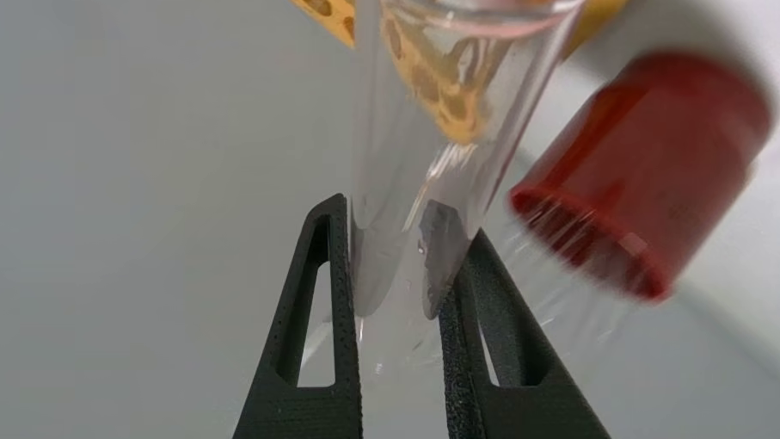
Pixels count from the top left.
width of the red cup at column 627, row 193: 3 in
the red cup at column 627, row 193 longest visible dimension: 4 in
